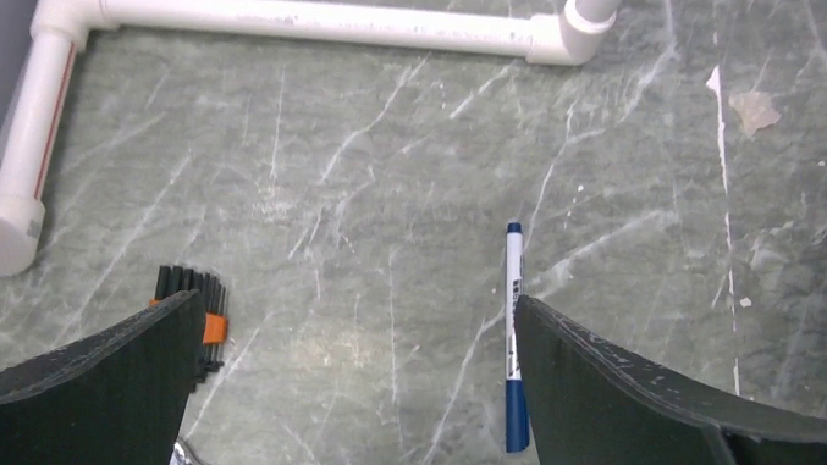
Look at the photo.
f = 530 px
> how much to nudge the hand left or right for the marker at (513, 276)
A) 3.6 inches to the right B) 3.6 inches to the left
A)
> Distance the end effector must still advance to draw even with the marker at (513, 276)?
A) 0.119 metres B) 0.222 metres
A)
